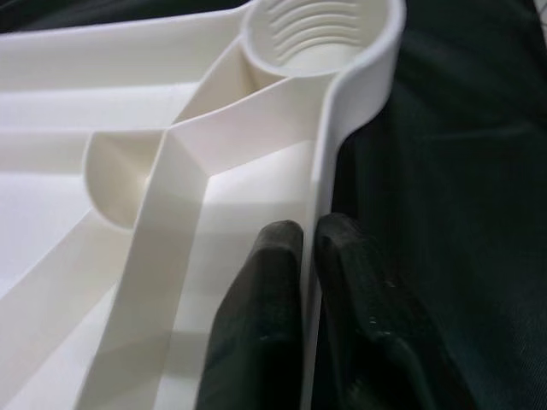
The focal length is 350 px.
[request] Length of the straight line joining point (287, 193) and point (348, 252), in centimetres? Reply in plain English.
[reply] Measured in 3D, the distance from point (287, 193) to point (348, 252) is 6.1 cm.
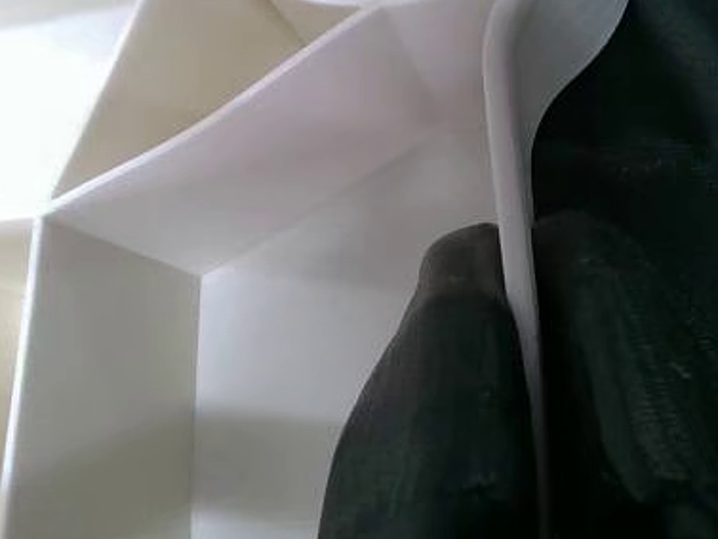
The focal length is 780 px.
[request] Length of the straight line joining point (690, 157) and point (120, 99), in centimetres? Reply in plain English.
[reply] Measured in 3D, the distance from point (690, 157) to point (120, 99) is 9.1 cm.
